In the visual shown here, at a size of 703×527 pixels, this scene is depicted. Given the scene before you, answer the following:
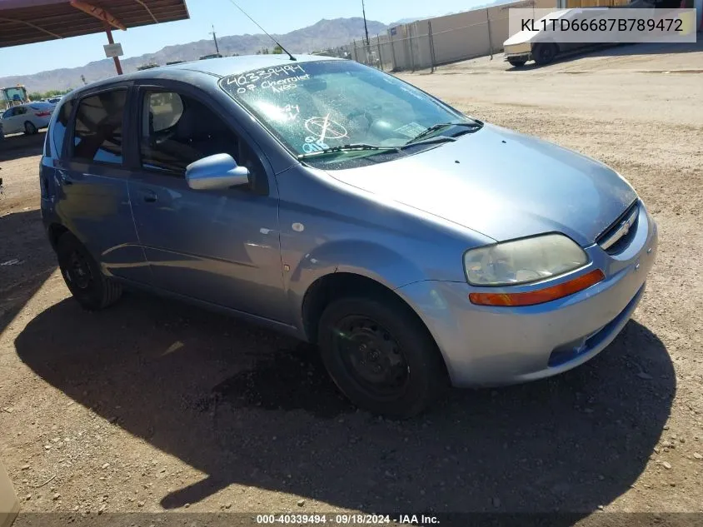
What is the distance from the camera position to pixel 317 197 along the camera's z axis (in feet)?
9.46

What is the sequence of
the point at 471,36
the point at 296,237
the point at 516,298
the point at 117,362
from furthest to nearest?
the point at 471,36
the point at 117,362
the point at 296,237
the point at 516,298

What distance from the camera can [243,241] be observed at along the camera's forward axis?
3.20 m

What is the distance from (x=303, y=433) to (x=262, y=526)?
0.60 metres

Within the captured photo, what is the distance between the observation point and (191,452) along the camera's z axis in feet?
9.90

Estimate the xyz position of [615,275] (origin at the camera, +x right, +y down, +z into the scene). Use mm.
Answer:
(1193, 56, 2648)

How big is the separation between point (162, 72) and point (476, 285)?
2556mm

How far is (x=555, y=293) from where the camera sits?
2464 mm

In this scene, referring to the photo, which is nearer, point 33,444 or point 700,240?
point 33,444

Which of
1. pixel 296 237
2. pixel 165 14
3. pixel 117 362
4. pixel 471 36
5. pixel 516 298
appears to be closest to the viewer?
pixel 516 298

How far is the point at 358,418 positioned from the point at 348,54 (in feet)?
129

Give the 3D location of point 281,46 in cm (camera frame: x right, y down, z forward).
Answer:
(-51, -158, 426)

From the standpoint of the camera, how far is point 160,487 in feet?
9.20

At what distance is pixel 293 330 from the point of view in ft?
10.6

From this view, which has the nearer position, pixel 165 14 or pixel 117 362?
pixel 117 362

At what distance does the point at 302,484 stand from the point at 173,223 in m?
1.76

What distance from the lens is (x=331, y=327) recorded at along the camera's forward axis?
9.75ft

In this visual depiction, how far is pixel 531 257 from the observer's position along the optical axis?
250 centimetres

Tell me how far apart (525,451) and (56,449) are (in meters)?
2.48

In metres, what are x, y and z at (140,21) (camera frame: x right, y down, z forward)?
(-7.83, -8.98, 21.76)

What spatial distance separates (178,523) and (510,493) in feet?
4.72

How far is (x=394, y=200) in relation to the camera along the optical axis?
106 inches

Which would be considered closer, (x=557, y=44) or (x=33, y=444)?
(x=33, y=444)
